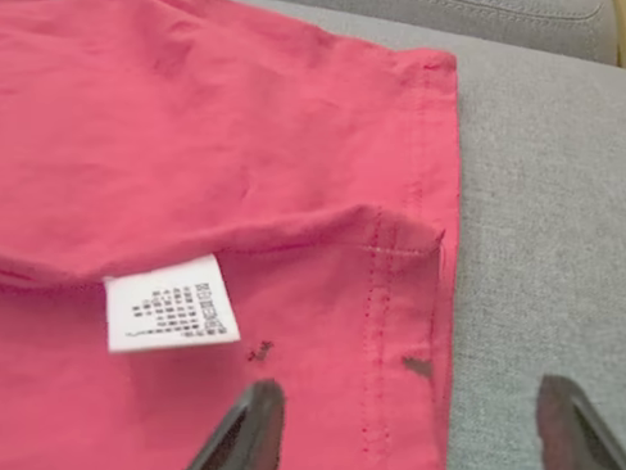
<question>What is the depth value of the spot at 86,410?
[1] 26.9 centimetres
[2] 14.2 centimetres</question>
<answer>[2]</answer>
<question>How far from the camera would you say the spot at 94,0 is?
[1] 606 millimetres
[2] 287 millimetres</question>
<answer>[2]</answer>
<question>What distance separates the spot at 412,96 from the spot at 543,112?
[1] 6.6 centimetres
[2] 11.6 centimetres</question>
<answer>[1]</answer>
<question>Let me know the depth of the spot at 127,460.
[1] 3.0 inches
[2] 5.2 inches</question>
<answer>[2]</answer>
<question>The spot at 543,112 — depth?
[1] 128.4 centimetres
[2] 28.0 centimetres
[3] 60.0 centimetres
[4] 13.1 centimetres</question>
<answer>[2]</answer>
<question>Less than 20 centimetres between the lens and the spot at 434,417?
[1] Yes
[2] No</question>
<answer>[1]</answer>
